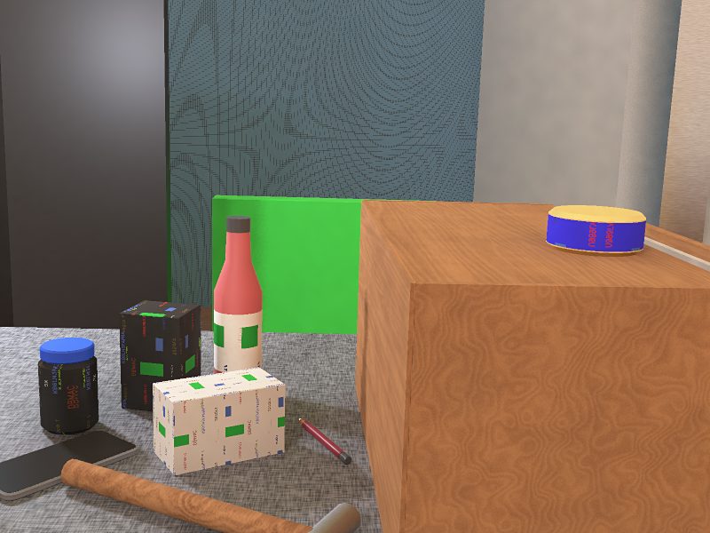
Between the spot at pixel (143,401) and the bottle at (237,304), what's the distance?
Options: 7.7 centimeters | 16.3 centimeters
16.3 centimeters
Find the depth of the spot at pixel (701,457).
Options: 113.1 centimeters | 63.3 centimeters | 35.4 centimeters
63.3 centimeters
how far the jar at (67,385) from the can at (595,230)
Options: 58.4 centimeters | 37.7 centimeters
58.4 centimeters
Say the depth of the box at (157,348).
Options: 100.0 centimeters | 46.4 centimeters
100.0 centimeters
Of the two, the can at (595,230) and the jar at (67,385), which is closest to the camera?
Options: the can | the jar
the can
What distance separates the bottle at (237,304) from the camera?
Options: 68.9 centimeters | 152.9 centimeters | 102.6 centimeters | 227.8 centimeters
102.6 centimeters
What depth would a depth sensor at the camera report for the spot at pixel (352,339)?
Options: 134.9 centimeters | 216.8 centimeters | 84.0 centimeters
134.9 centimeters
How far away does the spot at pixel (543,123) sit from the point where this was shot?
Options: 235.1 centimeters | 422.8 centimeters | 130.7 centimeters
422.8 centimeters
